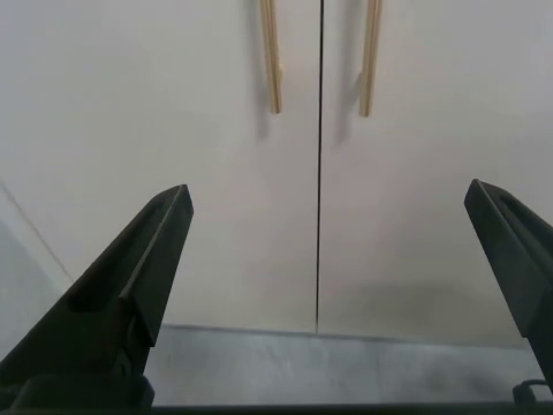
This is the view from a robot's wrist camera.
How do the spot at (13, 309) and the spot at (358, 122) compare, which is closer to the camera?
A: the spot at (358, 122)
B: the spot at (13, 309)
A

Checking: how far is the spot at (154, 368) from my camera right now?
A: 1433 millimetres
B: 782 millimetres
B

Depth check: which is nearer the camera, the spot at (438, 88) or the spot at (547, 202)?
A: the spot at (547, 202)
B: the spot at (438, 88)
B

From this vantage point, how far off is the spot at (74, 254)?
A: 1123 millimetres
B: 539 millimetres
B

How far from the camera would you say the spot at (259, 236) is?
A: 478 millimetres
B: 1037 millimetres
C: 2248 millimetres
A

